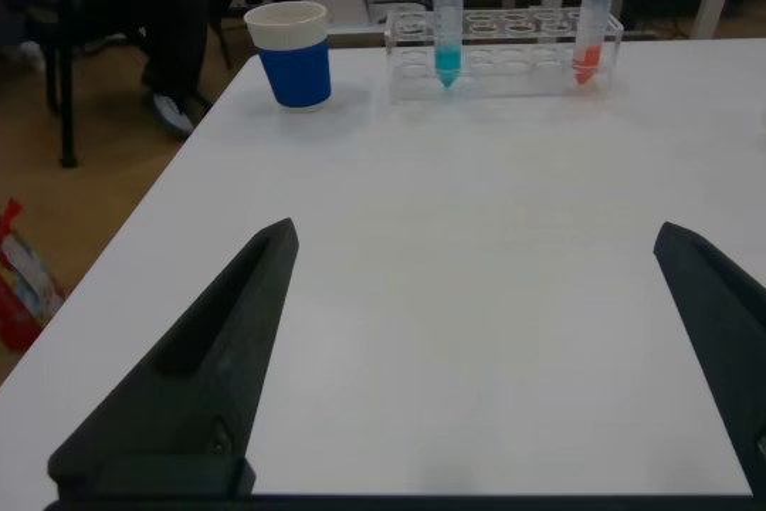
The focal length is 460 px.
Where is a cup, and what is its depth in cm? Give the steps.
Position in the image: (301, 71)
Edge pixels: (262, 58), (327, 55)
Span in pixels = √((327 − 262)² + (58 − 55)²) = 65 px
Physical span ≈ 6.2 cm
Distance = focal length × physical span / span in pixels = 460 × 6.2 / 65 = 43.9 cm
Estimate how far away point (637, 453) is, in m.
0.221
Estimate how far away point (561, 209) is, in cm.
35.9
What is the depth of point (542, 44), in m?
0.529
